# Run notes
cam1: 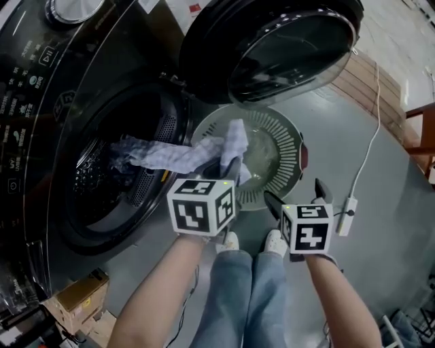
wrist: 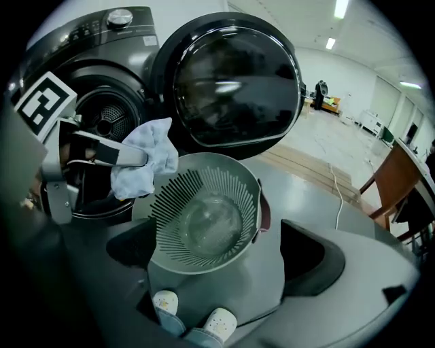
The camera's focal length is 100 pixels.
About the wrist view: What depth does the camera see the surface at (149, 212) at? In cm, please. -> 29.3
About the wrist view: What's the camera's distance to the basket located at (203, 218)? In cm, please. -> 48.9
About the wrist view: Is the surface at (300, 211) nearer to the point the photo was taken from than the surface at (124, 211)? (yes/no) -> no
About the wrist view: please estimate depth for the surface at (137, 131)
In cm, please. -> 12.9
